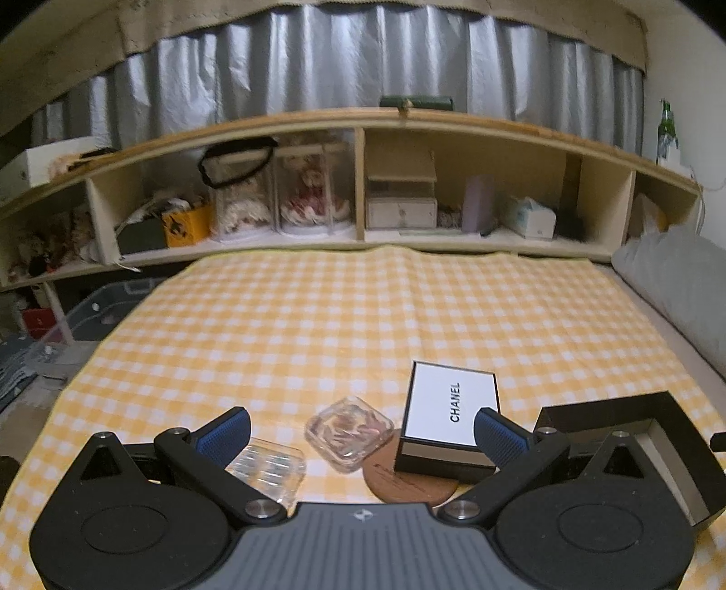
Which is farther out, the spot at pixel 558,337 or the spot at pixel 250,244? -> Measured from the camera, the farther of the spot at pixel 558,337 and the spot at pixel 250,244 is the spot at pixel 250,244.
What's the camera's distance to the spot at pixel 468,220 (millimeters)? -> Looking through the camera, the spot at pixel 468,220 is about 761 mm away.
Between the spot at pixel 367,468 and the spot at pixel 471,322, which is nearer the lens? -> Between the spot at pixel 367,468 and the spot at pixel 471,322, the nearer to the camera turns out to be the spot at pixel 367,468.
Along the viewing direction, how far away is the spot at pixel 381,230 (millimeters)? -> The camera sees the spot at pixel 381,230 at a depth of 769 mm.
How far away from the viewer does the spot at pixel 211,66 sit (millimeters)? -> The scene depth at the spot at pixel 211,66 is 727 mm.
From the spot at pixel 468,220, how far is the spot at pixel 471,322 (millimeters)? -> In the real scene, the spot at pixel 468,220 and the spot at pixel 471,322 are separated by 365 mm, point to point.
